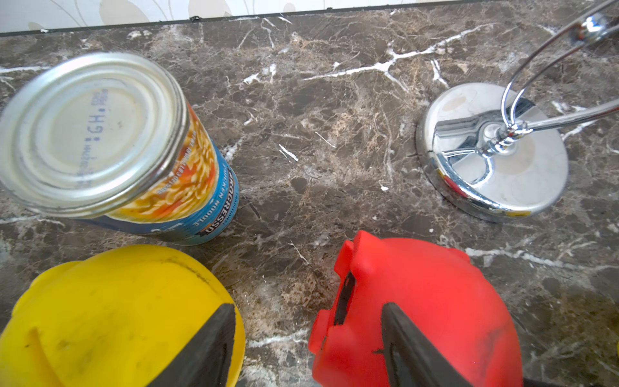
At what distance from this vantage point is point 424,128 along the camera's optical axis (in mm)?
225

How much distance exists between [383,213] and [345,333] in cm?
12.5

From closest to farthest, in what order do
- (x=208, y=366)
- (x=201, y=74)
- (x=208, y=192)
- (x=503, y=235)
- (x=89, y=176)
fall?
(x=208, y=366) → (x=89, y=176) → (x=208, y=192) → (x=503, y=235) → (x=201, y=74)

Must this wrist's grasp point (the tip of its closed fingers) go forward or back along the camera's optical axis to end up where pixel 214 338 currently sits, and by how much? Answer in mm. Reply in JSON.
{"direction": "back", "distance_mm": 21}

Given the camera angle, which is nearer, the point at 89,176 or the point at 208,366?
the point at 208,366

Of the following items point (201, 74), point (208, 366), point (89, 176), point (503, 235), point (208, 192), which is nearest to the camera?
point (208, 366)

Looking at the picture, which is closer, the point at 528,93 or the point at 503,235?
the point at 503,235

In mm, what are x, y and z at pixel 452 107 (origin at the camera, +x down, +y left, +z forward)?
(-84, -153, 227)

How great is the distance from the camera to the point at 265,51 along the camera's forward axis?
26.8cm

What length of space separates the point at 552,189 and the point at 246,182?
292 millimetres

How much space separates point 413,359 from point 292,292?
0.429ft

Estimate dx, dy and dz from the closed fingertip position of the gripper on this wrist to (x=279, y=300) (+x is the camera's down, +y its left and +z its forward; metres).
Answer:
(0.035, 0.023, 0.089)

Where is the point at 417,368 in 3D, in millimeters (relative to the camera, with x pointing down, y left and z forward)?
(50, -34, 66)

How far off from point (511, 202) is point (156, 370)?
0.924ft

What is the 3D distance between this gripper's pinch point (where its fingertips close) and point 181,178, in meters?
0.09

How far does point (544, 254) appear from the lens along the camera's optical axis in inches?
8.09

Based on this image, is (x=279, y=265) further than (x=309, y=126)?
No

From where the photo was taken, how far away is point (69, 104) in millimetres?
107

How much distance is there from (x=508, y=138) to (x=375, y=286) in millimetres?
203

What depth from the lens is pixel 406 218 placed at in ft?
0.69

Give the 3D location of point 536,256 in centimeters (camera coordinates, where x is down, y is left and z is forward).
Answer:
(5.6, -21.7, 20.4)

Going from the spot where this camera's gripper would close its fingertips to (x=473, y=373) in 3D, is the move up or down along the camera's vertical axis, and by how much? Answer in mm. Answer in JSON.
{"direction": "down", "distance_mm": 24}

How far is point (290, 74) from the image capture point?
0.26 meters

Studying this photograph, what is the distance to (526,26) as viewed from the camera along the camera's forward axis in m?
0.30

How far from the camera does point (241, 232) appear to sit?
20.0 centimetres

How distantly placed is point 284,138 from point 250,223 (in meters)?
0.09

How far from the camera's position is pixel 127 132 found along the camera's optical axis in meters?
0.10
